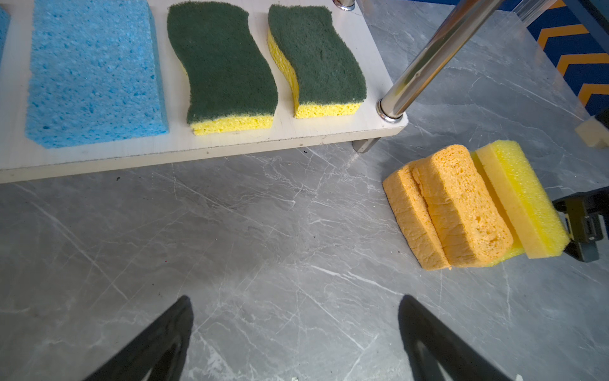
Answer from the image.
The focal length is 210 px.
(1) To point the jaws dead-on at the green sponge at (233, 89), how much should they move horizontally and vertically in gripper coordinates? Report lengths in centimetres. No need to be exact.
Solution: Shift 5 centimetres to the left and 8 centimetres up.
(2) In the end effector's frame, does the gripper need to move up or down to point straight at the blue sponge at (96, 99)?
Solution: To aim directly at the blue sponge at (96, 99), the end effector must shift, in its own frame, up.
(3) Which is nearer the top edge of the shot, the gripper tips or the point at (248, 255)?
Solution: The point at (248, 255) is closer to the top edge than the gripper tips.
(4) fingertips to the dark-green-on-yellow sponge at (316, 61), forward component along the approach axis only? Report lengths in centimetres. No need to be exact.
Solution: 16 centimetres.
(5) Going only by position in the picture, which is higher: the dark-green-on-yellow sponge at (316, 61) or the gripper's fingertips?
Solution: In the picture, the dark-green-on-yellow sponge at (316, 61) appears higher than the gripper's fingertips.
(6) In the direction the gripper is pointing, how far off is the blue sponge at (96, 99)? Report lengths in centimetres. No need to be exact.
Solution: The blue sponge at (96, 99) is 10 centimetres ahead.
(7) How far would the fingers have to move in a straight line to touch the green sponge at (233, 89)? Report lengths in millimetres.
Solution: About 147 millimetres straight-line.
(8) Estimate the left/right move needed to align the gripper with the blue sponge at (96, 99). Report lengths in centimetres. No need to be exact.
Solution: Maybe 14 centimetres to the left.
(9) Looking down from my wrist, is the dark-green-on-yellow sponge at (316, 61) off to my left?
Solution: no
